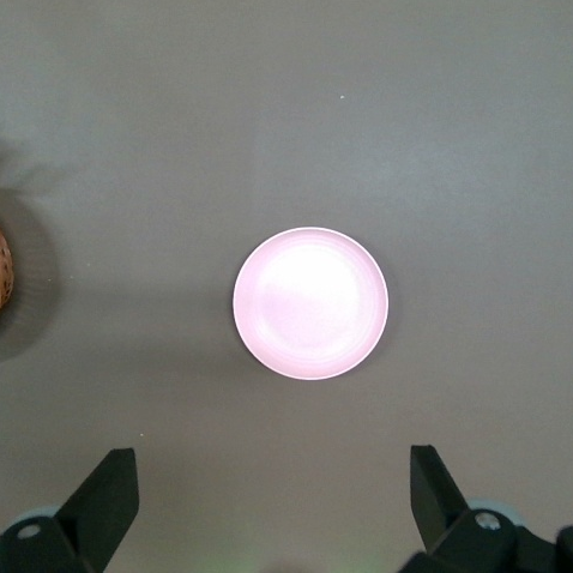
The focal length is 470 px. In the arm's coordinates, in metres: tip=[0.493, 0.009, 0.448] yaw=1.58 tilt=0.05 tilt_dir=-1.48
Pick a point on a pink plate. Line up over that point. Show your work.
Pink plate: at (311, 290)
Spot straight below the gripper: (311, 292)
Error right in the image ~ 0.000 m
Error up in the image ~ 0.002 m
Image right, in the arm's axes = (cos(yaw), sin(yaw)) = (cos(1.58), sin(1.58)) = (-0.009, 1.000)
Image up, in the arm's axes = (-sin(yaw), cos(yaw)) = (-1.000, -0.009)
Move = error right * image right + error up * image up = 0.000 * (-0.009, 1.000) + 0.002 * (-1.000, -0.009) = (-0.002, 0.000) m
New position = tip + move = (0.493, 0.009) + (-0.002, 0.000) = (0.491, 0.009) m
Length of the move = sqrt((-0.002)**2 + 0.000**2) = 0.002 m
Lined up before moving (within 0.02 m)? 0.002 < 0.02, so yes
